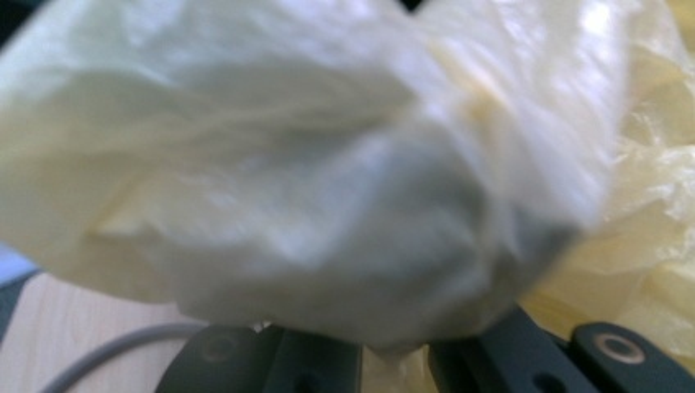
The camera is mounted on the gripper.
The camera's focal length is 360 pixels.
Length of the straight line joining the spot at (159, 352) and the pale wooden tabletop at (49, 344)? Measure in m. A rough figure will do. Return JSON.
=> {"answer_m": 0.11}
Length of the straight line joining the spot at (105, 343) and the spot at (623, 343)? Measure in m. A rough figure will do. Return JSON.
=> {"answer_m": 0.42}
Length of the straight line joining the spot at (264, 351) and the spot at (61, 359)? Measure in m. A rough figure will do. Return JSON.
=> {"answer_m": 0.40}
